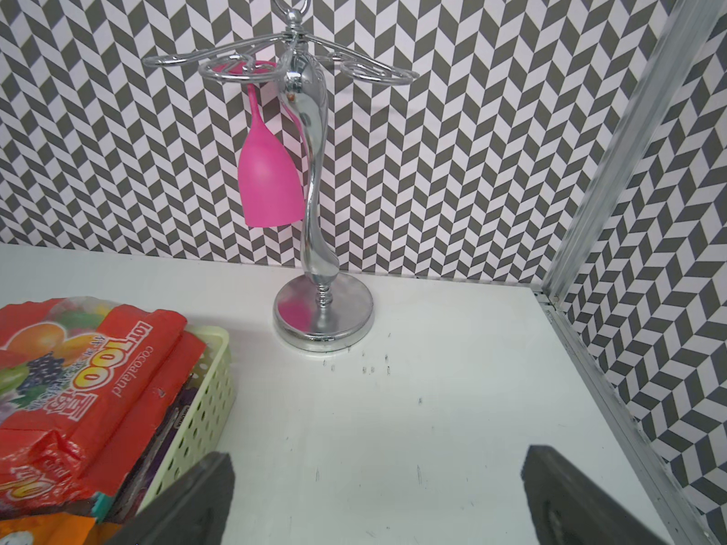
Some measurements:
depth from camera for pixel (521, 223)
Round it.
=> 51 cm
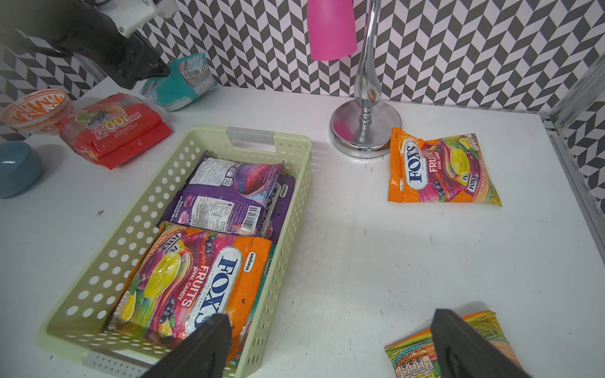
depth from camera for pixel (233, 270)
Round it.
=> 26 cm
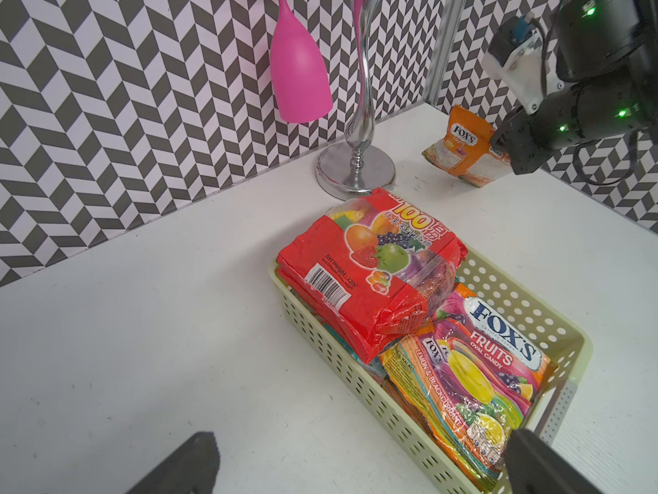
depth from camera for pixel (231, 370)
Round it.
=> 34 cm
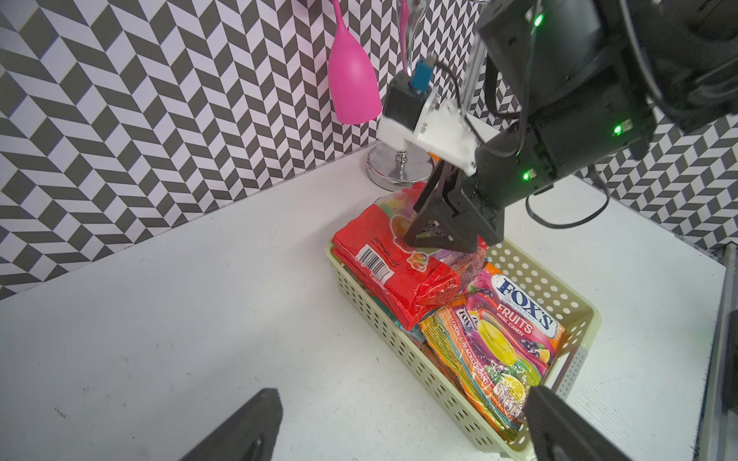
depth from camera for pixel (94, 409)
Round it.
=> 28 cm
